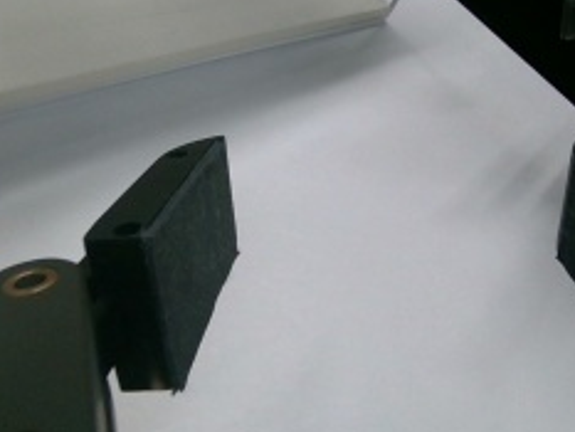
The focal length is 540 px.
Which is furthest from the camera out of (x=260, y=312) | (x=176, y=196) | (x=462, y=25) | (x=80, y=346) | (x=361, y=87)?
(x=462, y=25)

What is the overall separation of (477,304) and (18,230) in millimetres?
217

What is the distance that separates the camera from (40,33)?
267mm

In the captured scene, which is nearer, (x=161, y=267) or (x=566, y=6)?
(x=161, y=267)

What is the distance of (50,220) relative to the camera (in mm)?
227

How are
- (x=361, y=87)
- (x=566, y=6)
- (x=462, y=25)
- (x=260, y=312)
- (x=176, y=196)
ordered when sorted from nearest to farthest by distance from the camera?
(x=176, y=196) → (x=260, y=312) → (x=566, y=6) → (x=361, y=87) → (x=462, y=25)

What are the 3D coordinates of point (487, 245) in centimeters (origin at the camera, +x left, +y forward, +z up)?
(-12.1, 31.2, -1.8)

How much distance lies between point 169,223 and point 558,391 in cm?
25.7

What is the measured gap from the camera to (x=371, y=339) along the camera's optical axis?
0.802ft

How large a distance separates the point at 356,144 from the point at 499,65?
231 millimetres

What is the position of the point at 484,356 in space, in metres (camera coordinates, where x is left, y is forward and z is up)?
(-0.099, 0.261, -0.071)

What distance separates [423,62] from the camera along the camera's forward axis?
41.2 centimetres

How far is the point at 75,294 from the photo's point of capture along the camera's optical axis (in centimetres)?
7.2

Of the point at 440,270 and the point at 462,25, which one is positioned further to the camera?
the point at 462,25

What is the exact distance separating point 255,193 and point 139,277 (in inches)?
7.69

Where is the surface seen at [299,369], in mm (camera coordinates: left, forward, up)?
(-6, 225, -63)

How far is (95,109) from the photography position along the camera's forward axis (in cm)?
26.8

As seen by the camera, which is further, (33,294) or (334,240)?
(334,240)

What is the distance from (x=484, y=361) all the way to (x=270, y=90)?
7.68 inches

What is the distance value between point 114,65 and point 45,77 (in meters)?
0.033

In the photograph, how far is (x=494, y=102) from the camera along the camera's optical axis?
42.2 centimetres

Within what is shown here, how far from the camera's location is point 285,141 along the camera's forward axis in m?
0.303

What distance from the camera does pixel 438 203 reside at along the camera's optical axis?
0.319 metres
